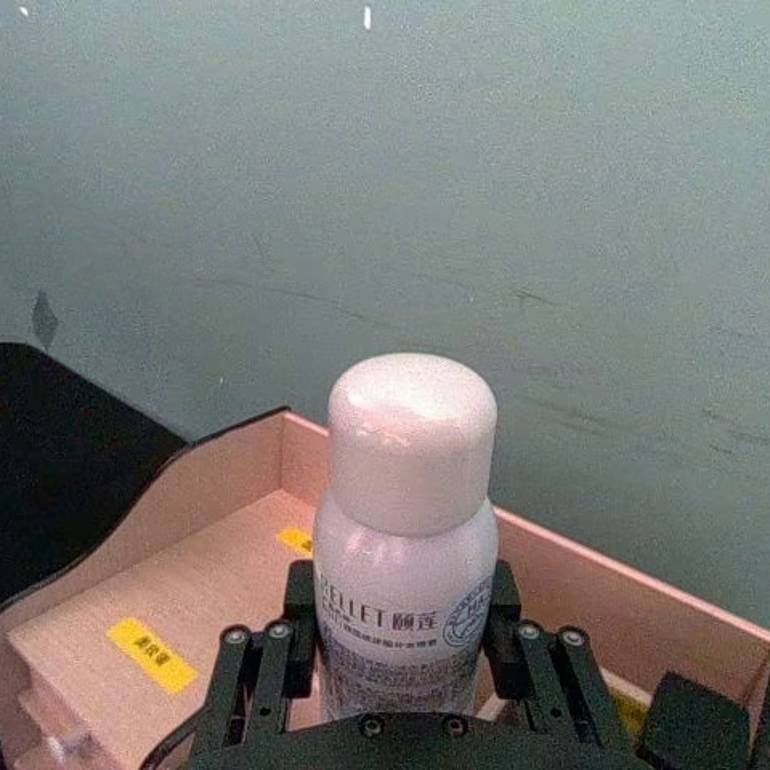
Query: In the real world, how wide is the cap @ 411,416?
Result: 3.1 centimetres
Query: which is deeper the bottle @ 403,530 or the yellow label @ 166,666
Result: the yellow label
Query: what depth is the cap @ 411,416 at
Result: 11.2 centimetres
